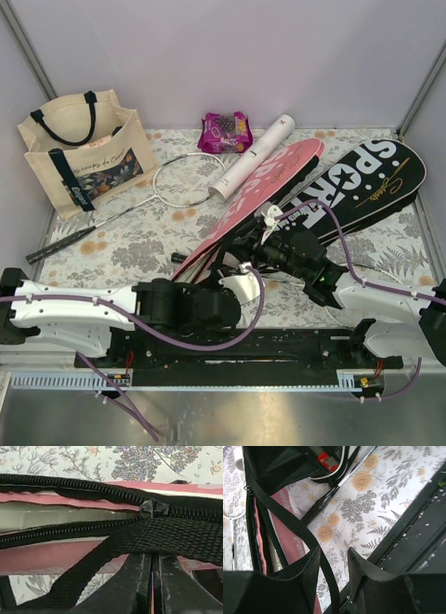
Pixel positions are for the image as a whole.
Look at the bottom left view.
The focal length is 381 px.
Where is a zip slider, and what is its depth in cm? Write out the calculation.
Position in the image: (151, 507)
Edges: (140, 509), (168, 509)
Apparent size = 168 − 140 = 28 px
Actual size ≈ 1.1 cm
Distance from the camera = focal length × actual size / apparent size = 381 × 1.1 / 28 = 15.0 cm
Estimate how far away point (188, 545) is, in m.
0.122
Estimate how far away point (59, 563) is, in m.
0.183
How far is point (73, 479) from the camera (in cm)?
16.6
